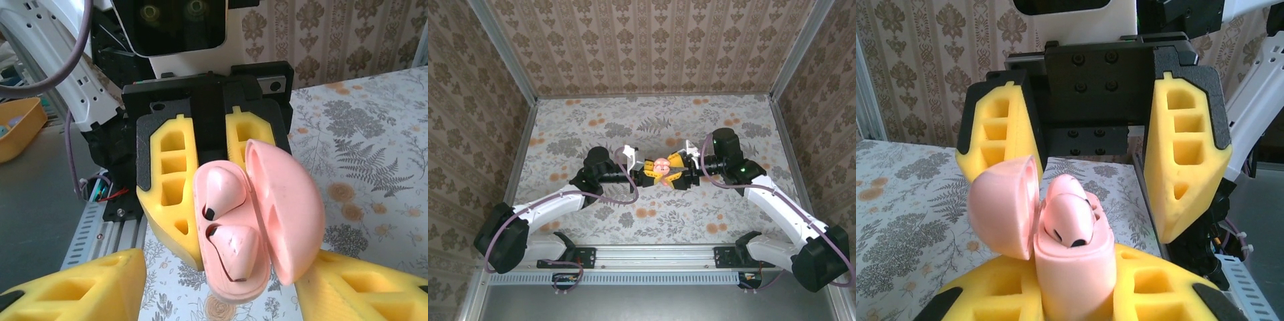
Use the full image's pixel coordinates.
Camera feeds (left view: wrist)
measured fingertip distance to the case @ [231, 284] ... 0.7 in.
